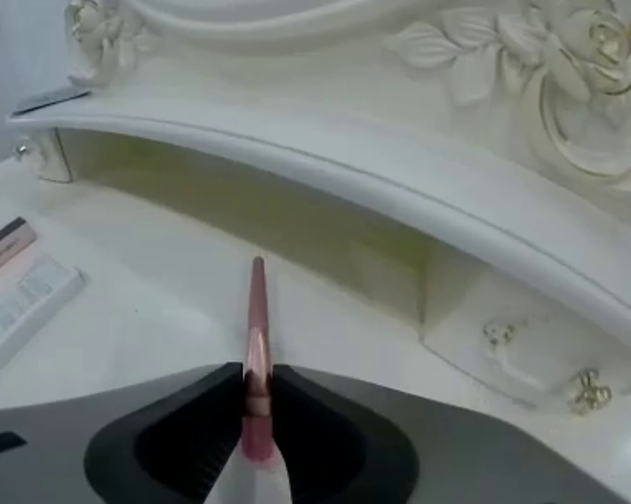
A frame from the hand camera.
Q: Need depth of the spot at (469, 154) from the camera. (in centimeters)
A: About 14.9 centimeters.
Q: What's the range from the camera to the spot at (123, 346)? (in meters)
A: About 0.105 meters.
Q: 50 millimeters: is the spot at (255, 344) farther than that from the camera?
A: Yes.
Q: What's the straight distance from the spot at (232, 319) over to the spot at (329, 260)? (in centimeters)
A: About 8.4 centimeters.
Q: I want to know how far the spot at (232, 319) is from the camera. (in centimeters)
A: About 13.5 centimeters.
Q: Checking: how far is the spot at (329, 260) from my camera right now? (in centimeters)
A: About 18.6 centimeters.
